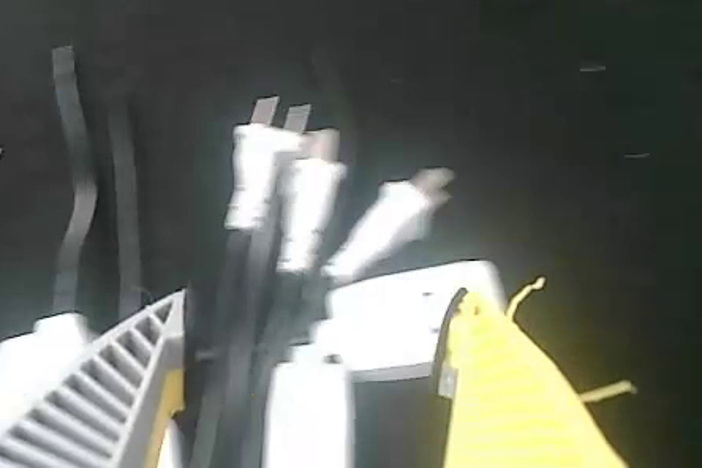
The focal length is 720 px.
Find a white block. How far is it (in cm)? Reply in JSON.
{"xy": [307, 445], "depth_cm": 20.2}
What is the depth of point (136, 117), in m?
0.296
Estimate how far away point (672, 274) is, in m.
0.238
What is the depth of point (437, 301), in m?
0.228
